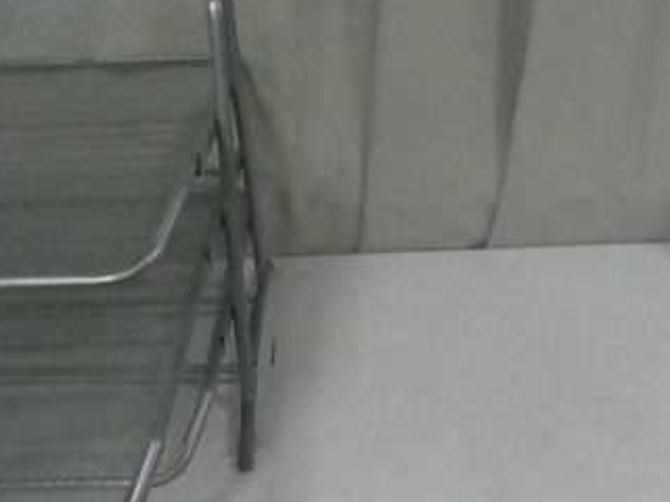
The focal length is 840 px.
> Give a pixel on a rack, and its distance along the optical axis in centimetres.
(235, 237), 50.0 centimetres
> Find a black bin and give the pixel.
no black bin visible
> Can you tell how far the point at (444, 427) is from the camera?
approximately 53.9 centimetres
